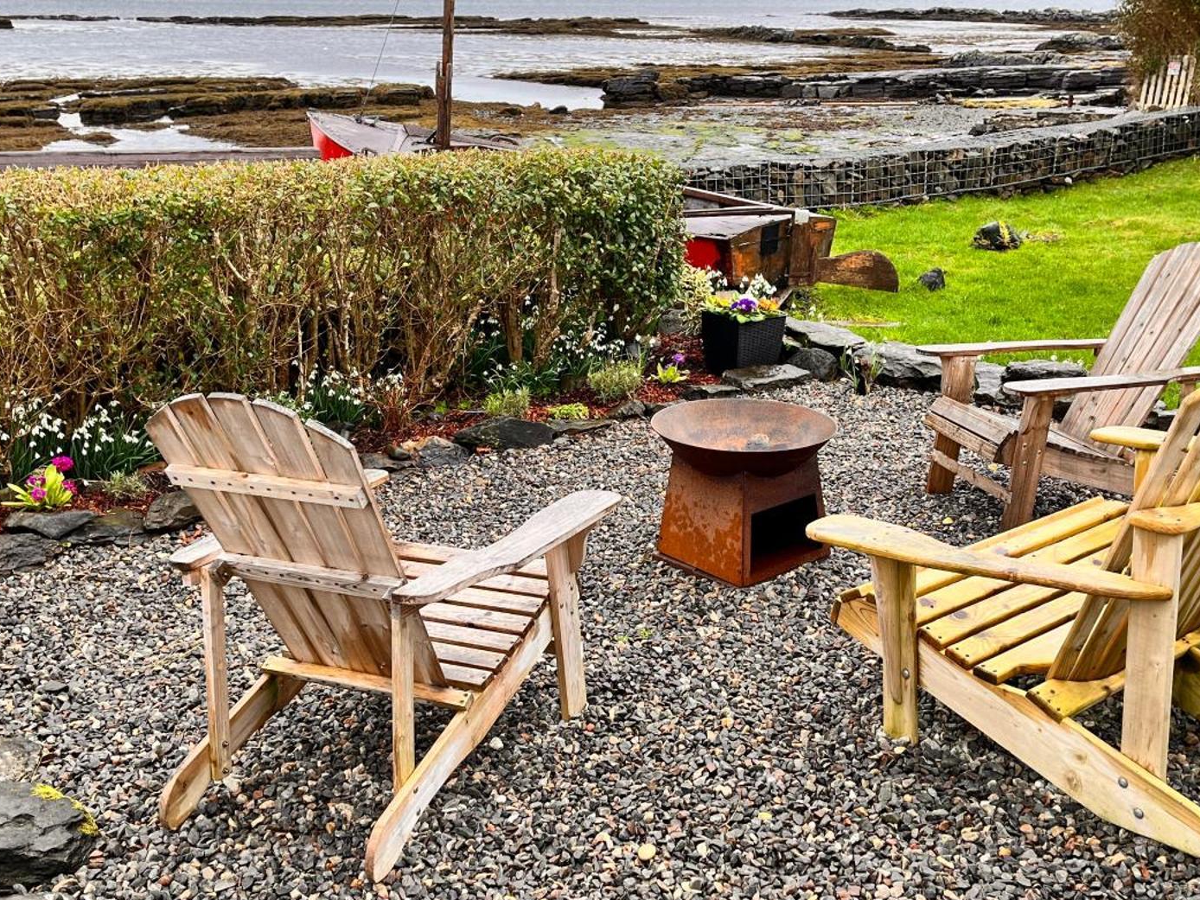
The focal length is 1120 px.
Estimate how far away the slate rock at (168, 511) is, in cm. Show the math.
Edges: (143, 518), (201, 518)
Real size ~ 23.3 cm
Size in pixels = 201 - 143 = 58 px
Distance = focal length * real size / size in pixels = 1120 * 23.3 / 58 = 449.9 cm
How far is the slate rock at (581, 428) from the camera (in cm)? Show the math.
Edges: (547, 424), (616, 423)
Real size ~ 35.1 cm
Size in pixels = sqrt((616 - 547)**2 + (424 - 423)**2) = 69 px
Distance = focal length * real size / size in pixels = 1120 * 35.1 / 69 = 569.7 cm
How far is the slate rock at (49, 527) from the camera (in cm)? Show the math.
Edges: (4, 521), (93, 519)
Real size ~ 34.5 cm
Size in pixels = sqrt((93 - 4)**2 + (521 - 519)**2) = 89 px
Distance = focal length * real size / size in pixels = 1120 * 34.5 / 89 = 434.2 cm
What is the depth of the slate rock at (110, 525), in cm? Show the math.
Edges: (66, 537), (145, 532)
Real size ~ 30.6 cm
Size in pixels = sqrt((145 - 66)**2 + (537 - 532)**2) = 79 px
Distance = focal length * real size / size in pixels = 1120 * 30.6 / 79 = 433.8 cm
